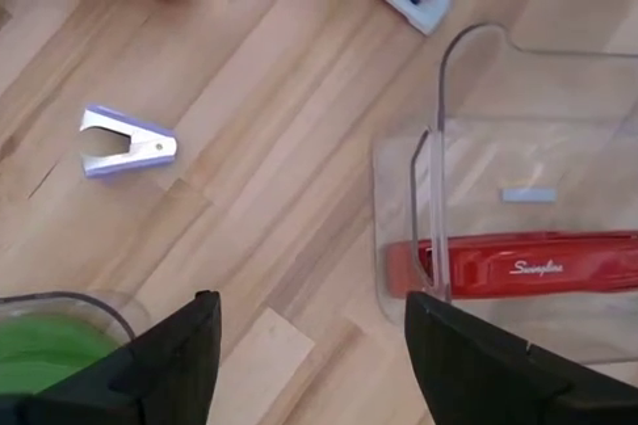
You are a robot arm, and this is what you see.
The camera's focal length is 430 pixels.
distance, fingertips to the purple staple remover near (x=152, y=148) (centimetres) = 18
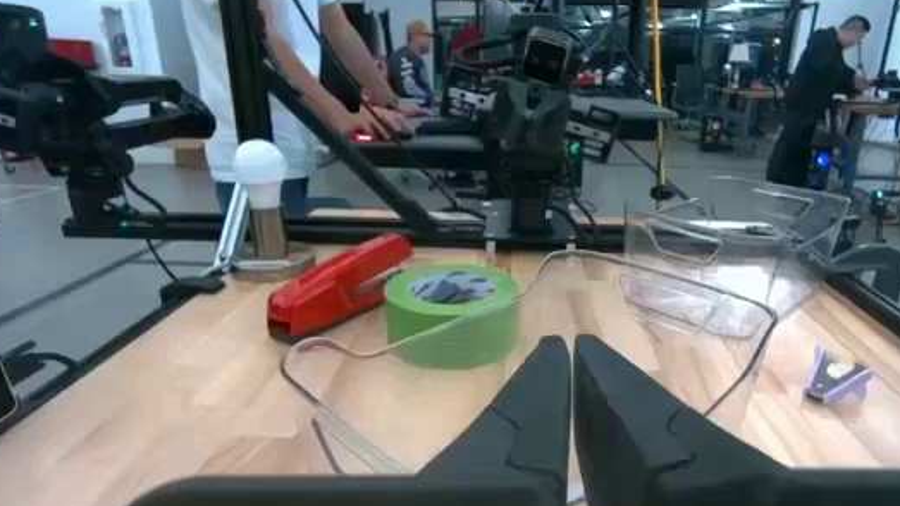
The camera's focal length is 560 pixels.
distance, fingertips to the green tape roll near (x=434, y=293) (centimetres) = 40
